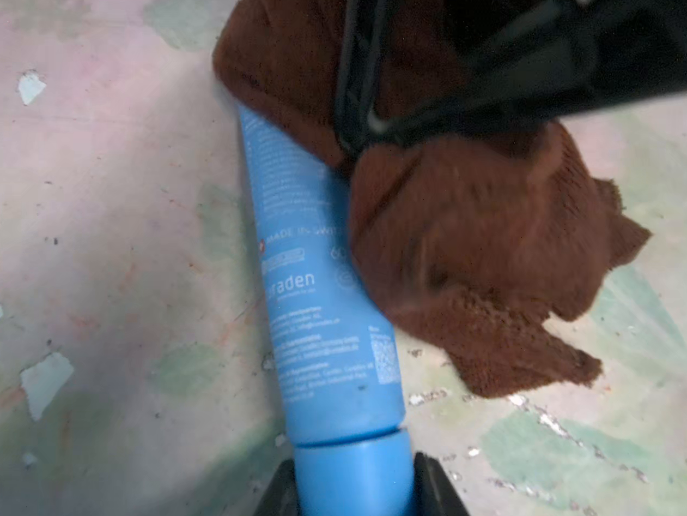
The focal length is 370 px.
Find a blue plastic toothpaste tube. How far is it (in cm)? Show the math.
Pixel: (331, 331)
Endpoints: (271, 338), (388, 321)
Size in pixels = sqrt((388 - 271)**2 + (338 - 321)**2) = 118 px
Actual size ~ 2.8 cm
Distance = focal length * actual size / size in pixels = 370 * 2.8 / 118 = 8.8 cm
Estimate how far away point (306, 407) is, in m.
0.081
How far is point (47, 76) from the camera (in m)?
0.126
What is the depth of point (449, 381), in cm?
10.6
